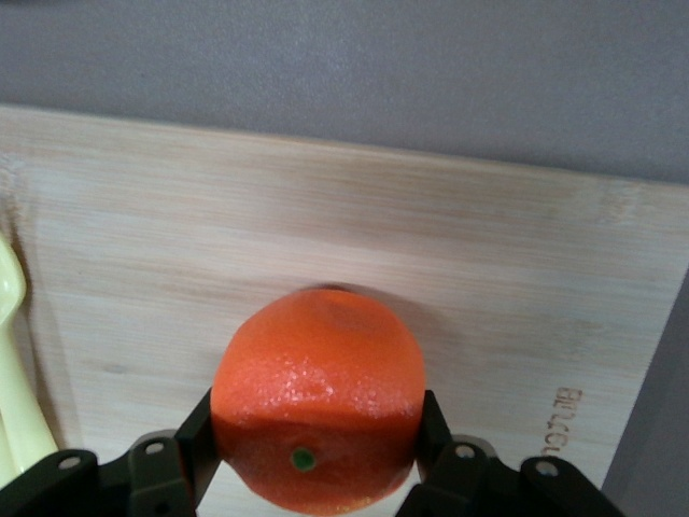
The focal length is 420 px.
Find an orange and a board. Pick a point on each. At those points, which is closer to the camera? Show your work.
Orange: at (319, 385), depth ~ 12.0 cm
Board: at (532, 279), depth ~ 15.8 cm
Compare the depths: 12.0 < 15.8
Closer: orange
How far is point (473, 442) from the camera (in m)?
0.116
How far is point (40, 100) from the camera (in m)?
0.165
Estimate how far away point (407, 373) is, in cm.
13.1
